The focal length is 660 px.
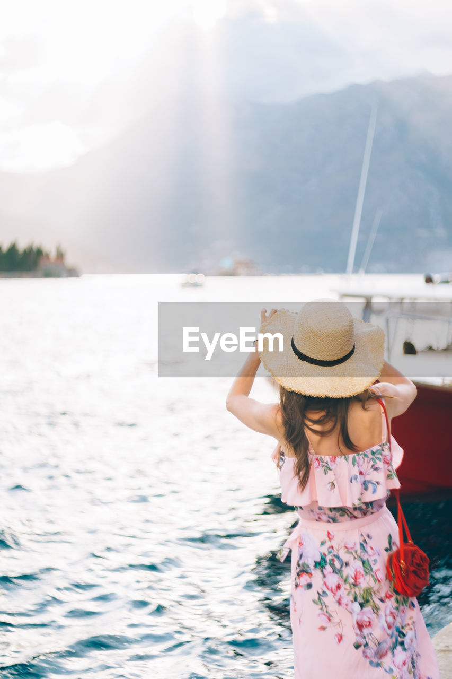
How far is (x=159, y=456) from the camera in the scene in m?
15.3

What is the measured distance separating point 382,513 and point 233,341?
175 feet

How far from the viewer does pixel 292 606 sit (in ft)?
9.12

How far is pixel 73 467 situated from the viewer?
1416cm

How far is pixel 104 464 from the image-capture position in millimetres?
14391

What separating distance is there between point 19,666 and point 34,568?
7.84 ft

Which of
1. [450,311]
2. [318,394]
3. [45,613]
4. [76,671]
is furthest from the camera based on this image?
[450,311]

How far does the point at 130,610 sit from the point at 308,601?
532 centimetres

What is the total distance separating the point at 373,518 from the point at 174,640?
4841mm

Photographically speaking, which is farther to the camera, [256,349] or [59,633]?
[59,633]

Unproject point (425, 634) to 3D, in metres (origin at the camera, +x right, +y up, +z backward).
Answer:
(0.83, -1.23, -2.78)

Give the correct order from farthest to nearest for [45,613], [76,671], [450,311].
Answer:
[450,311] > [45,613] > [76,671]

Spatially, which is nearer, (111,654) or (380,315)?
(111,654)

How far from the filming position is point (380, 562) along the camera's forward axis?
8.64 feet

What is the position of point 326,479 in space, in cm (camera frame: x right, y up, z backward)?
(40, -55, -263)

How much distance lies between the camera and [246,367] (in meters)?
2.67

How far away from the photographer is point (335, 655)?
8.57 ft

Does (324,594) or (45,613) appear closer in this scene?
(324,594)

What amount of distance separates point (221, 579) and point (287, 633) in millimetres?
1550

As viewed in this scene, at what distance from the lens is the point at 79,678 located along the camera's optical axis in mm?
6070

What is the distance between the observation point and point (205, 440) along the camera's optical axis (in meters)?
17.1

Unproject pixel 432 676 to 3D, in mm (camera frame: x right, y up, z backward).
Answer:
(835, -1360, -2686)

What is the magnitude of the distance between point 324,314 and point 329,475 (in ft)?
2.18
